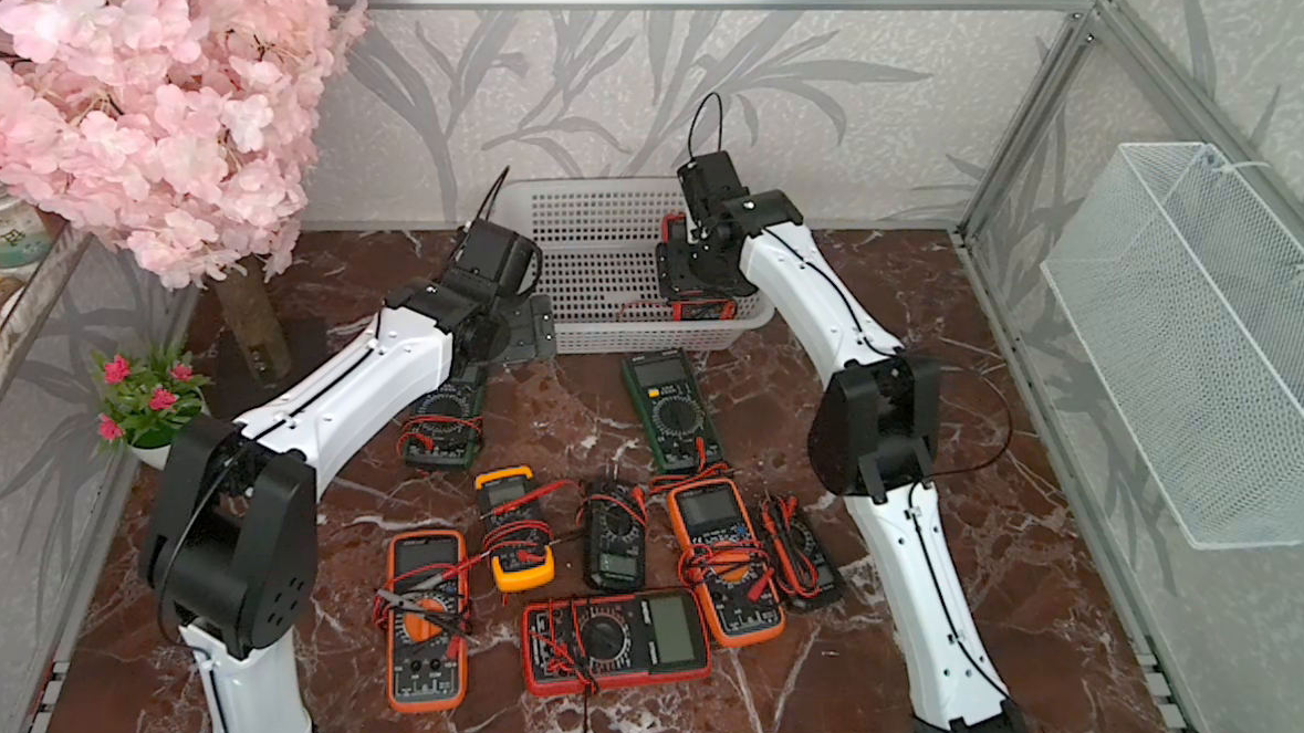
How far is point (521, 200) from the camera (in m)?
1.135
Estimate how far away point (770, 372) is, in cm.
107.3
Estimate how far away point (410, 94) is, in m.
1.097
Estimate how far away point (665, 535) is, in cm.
92.5
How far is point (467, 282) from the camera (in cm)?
72.1
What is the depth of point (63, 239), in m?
0.747
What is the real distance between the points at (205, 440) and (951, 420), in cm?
89.5
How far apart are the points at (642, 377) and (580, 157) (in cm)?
34.5
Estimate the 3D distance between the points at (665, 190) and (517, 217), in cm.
21.2
